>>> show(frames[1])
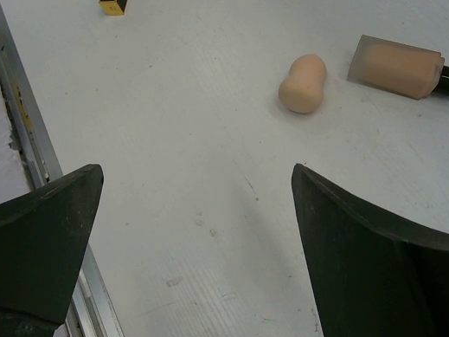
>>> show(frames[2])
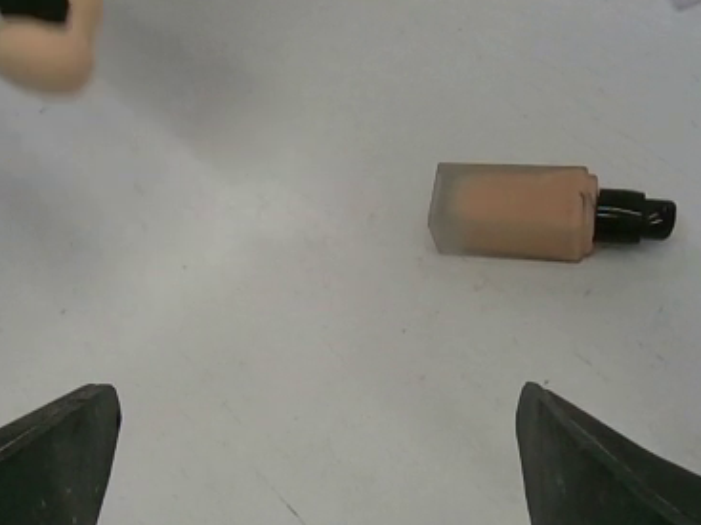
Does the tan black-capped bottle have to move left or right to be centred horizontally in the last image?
Left.

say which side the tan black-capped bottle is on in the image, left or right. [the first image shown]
Right.

